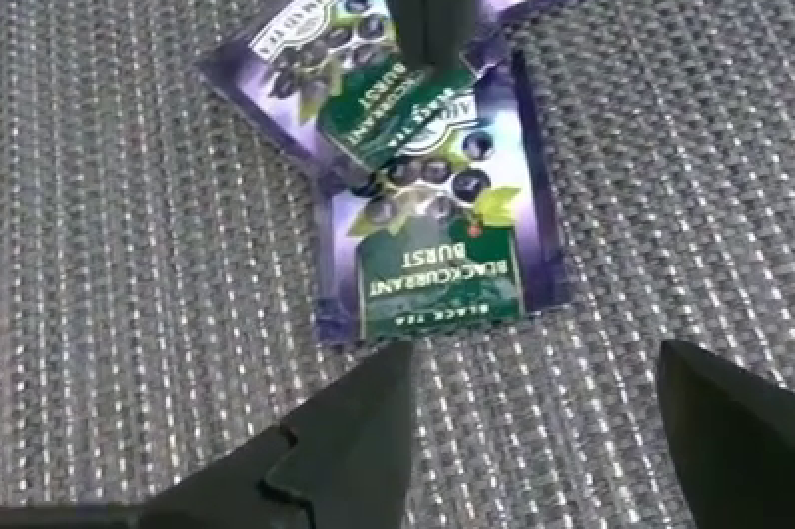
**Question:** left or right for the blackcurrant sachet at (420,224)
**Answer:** Left

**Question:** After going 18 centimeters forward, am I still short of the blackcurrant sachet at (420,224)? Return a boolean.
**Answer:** False

